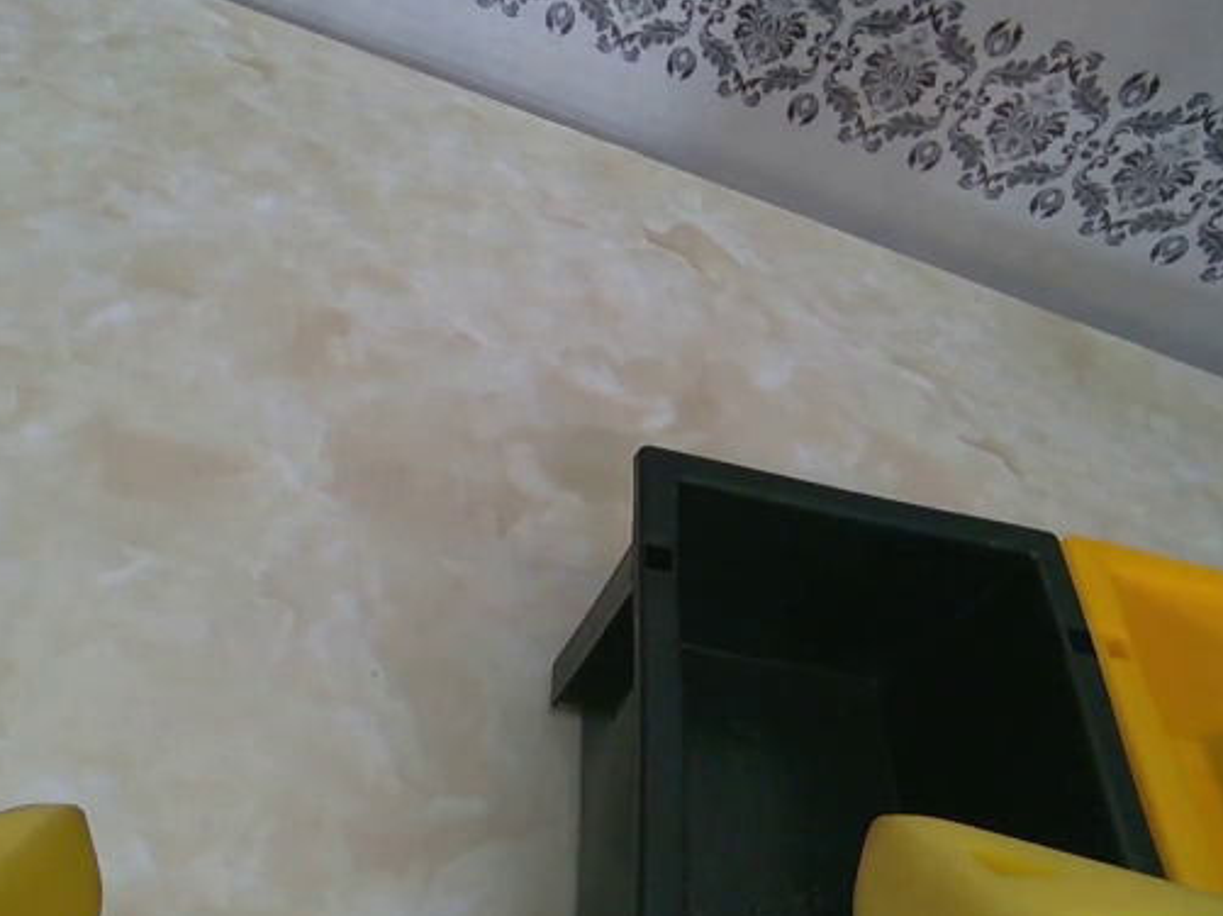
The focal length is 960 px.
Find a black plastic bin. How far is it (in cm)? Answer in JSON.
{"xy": [805, 661], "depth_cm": 29.7}
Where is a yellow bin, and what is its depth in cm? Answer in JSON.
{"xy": [1177, 629], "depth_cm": 25.4}
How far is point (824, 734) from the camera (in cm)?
29.5
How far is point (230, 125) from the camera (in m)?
0.41
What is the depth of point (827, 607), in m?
0.27
